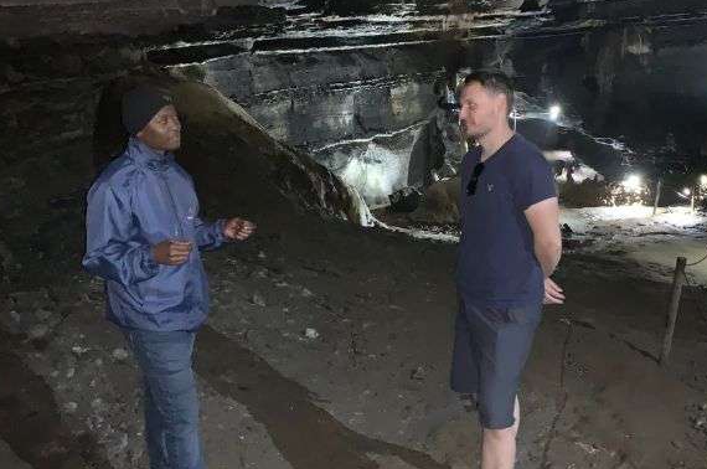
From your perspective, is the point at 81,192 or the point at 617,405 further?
the point at 81,192

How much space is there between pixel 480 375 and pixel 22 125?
6.10 meters

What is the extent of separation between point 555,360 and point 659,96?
1913cm

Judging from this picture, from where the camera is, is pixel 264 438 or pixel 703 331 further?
pixel 703 331

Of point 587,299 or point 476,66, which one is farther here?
point 476,66

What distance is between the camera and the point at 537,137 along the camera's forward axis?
24.1 m

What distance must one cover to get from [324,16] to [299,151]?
94.9 inches

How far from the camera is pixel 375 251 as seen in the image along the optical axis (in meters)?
7.83

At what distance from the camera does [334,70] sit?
15.9 metres

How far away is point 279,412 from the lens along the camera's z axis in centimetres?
430

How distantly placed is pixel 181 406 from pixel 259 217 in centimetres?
508

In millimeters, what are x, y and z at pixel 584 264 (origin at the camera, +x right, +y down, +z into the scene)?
(3712, 487, 9604)

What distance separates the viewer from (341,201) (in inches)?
435

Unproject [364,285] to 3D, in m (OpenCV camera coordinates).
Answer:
(0.12, 0.56, 6.64)

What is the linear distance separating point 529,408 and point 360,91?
43.9 ft

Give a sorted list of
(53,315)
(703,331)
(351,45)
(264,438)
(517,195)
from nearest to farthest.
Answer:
1. (517,195)
2. (264,438)
3. (53,315)
4. (703,331)
5. (351,45)

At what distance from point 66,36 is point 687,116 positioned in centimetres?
1991

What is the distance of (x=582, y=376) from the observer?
4831 millimetres

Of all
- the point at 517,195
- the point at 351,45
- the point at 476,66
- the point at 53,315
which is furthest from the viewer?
the point at 476,66

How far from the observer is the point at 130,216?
2.81 m

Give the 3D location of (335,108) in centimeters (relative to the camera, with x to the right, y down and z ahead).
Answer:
(-45, -328, 1623)

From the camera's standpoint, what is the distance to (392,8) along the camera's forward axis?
11181 mm

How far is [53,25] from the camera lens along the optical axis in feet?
22.3
